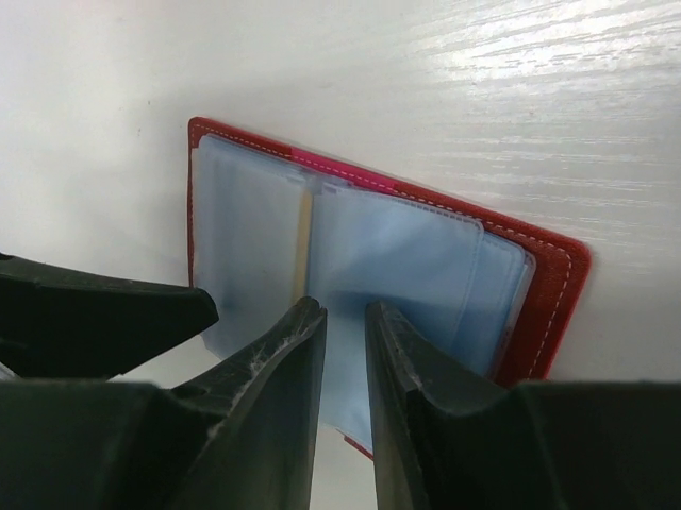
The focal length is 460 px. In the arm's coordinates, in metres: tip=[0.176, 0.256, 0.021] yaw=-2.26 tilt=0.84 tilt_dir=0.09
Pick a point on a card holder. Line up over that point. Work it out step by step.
Card holder: at (405, 266)
Where the gripper would land: (360, 301)
Offset right in the picture: about 0.016 m
Offset up in the picture: about 0.016 m
Picture right, in the arm's axes = (cos(yaw), sin(yaw)) = (cos(-2.26), sin(-2.26)) = (-0.636, -0.772)
Picture up, in the arm's axes = (-sin(yaw), cos(yaw)) = (0.772, -0.636)
Move = offset right * picture right + offset up * picture up = 0.016 * (-0.636, -0.772) + 0.016 * (0.772, -0.636) = (0.002, -0.023) m
Goal = tip + move = (0.176, 0.256) + (0.002, -0.023) = (0.178, 0.233) m
Length of the move = sqrt(0.002^2 + (-0.023)^2) = 0.023 m
Already lined up (within 0.02 m)? 0.023 >= 0.02, so no
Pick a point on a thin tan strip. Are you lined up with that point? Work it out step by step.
Thin tan strip: at (302, 244)
Where the gripper would land: (360, 301)
Offset right in the picture: about -0.026 m
Offset up in the picture: about 0.015 m
Picture right, in the arm's axes = (cos(yaw), sin(yaw)) = (cos(-2.26), sin(-2.26)) = (-0.636, -0.772)
Picture up, in the arm's axes = (-sin(yaw), cos(yaw)) = (0.772, -0.636)
Move = offset right * picture right + offset up * picture up = -0.026 * (-0.636, -0.772) + 0.015 * (0.772, -0.636) = (0.028, 0.011) m
Goal = tip + move = (0.176, 0.256) + (0.028, 0.011) = (0.204, 0.267) m
Length of the move = sqrt(0.028^2 + 0.011^2) = 0.030 m
Lined up (within 0.02 m)? 0.030 >= 0.02, so no
